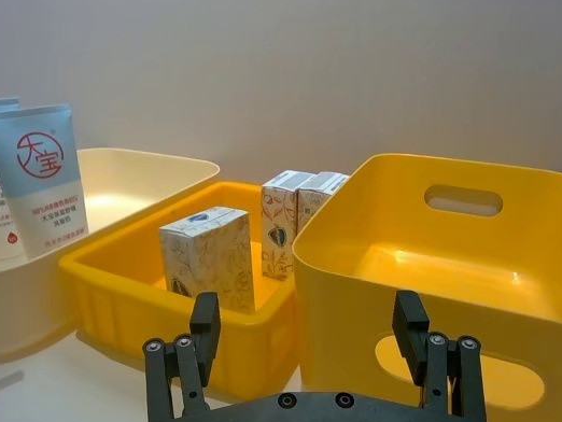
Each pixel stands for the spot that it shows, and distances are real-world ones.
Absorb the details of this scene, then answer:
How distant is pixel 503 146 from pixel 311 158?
20.9cm

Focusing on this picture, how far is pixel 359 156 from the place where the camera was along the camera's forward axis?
495 mm

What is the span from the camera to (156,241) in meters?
0.41

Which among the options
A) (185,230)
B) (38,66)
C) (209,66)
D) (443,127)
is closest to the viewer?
(185,230)

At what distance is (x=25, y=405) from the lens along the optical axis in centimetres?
28.2

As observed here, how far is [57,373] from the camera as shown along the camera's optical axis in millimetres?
310

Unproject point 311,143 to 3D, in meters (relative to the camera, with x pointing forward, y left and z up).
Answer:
(0.513, -0.037, 0.081)

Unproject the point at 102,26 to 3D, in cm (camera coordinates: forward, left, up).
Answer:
(57.5, 24.1, 25.0)

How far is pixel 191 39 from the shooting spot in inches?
20.87

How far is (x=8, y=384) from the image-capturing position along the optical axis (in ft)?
0.98

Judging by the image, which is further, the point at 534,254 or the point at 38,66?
the point at 38,66

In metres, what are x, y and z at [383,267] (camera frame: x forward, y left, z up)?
(0.472, -0.115, -0.063)

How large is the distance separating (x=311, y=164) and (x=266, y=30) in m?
0.16

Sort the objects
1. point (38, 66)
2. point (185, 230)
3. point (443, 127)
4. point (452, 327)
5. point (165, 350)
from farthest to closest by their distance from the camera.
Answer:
point (38, 66) > point (443, 127) > point (185, 230) > point (452, 327) > point (165, 350)

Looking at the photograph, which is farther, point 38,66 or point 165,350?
point 38,66

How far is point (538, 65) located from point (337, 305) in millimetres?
333

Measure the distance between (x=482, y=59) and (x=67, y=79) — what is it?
1.841 ft

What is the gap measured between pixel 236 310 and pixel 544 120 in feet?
1.14

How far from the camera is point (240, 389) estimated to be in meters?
0.29

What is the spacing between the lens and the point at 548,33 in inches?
15.27

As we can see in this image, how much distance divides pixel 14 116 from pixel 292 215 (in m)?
0.24

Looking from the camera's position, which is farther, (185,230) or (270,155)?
(270,155)

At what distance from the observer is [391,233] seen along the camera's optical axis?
1.636 ft
